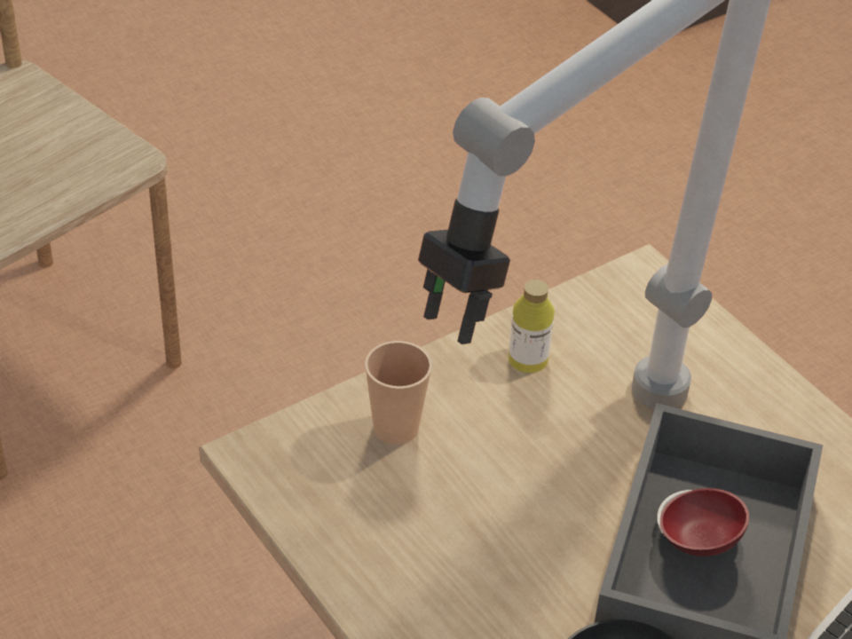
What's the z-distance of the cup at column 397, row 389 from the camera, in cm?
191
What's the z-distance of the surface at column 729, row 597 from the camera, in cm?
184
What's the z-distance of the bottle at column 532, row 328 from the camera, in cm?
204
What's the z-distance of the surface at column 671, row 573 from the camera, in cm?
186
